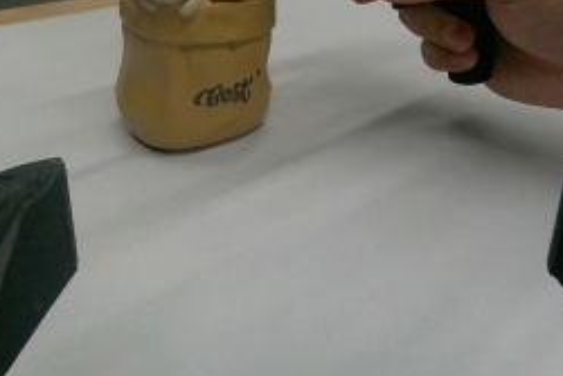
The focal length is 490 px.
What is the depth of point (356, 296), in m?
0.187
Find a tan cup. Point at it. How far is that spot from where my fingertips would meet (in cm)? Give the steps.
Where the fingertips would meet: pixel (305, 185), depth ≈ 11.4 cm
Tan cup: pixel (192, 77), depth ≈ 23.2 cm
Ahead = object depth - fingertip depth = 23.2 - 11.4 = 11.8 cm
Right of the fingertips ≈ -4.4 cm
Down from the fingertips ≈ -4.3 cm
Distance = sqrt(ahead^2 + right^2 + down^2) = sqrt(11.8^2 + (-4.4)^2 + (-4.3)^2) = 13.3 cm
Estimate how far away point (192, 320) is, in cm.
17.2
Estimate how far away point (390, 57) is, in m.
0.388
